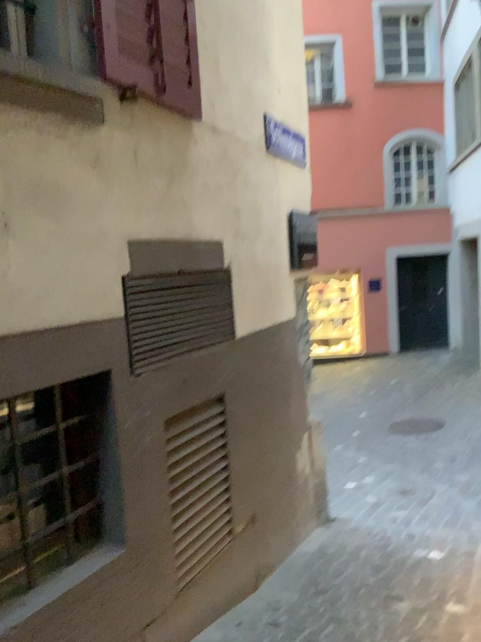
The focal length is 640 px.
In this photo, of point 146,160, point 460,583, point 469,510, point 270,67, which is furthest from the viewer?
point 469,510

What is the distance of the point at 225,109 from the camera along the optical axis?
3225 mm

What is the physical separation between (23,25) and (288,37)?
2369 millimetres

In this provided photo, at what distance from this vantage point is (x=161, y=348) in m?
2.64

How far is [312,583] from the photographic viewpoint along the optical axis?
11.1 feet

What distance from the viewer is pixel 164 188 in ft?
8.76

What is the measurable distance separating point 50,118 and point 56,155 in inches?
4.6

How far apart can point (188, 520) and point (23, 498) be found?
87 cm

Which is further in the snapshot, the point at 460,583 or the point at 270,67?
the point at 270,67

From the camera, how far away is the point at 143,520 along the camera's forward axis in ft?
8.06

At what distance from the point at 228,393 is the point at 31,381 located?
1.29 meters

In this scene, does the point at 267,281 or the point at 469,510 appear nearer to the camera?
the point at 267,281

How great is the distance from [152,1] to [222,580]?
2.56 meters

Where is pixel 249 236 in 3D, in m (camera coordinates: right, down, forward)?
(0.05, -0.46, 3.50)

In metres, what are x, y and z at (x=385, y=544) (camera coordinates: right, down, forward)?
(0.92, 1.42, 4.04)

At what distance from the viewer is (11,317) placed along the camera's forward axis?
1.95 m

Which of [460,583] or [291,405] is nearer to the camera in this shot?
[460,583]

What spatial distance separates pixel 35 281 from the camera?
203 cm

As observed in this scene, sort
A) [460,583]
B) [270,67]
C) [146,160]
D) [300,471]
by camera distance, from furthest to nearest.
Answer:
1. [300,471]
2. [270,67]
3. [460,583]
4. [146,160]

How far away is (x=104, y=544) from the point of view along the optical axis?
2387mm

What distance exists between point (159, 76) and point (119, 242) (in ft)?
2.36

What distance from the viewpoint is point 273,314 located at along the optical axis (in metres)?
3.81

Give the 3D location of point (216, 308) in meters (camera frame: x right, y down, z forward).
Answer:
(-0.12, -0.06, 3.08)
